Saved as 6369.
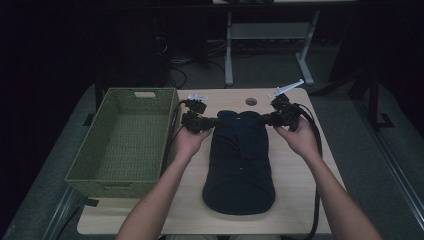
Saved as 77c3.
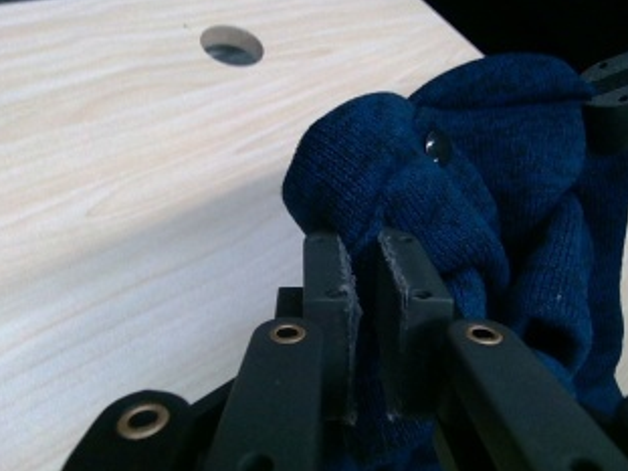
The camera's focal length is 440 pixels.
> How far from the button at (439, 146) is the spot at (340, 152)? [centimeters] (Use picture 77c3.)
4.7cm
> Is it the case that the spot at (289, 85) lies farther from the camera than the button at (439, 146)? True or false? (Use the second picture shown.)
true
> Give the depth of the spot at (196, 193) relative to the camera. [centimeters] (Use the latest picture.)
26.9cm
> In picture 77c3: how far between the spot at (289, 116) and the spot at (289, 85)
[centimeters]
3.4cm
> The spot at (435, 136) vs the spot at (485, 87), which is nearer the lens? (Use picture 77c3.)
the spot at (435, 136)
